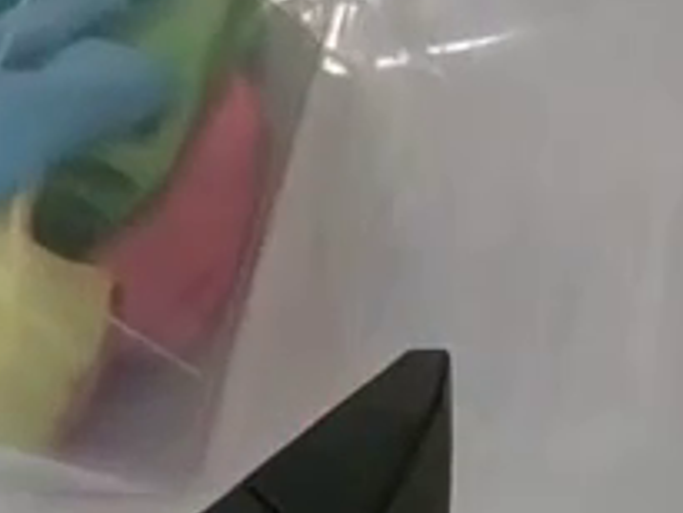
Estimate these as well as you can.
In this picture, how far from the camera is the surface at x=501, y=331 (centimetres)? ~30.0cm.
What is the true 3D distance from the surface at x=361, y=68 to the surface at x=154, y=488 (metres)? ~0.162m.
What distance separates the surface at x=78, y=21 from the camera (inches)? ~13.2in.
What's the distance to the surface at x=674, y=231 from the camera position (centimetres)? ~27.5cm.
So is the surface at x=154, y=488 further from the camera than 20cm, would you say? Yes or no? Yes.
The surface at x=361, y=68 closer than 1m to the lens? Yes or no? Yes.
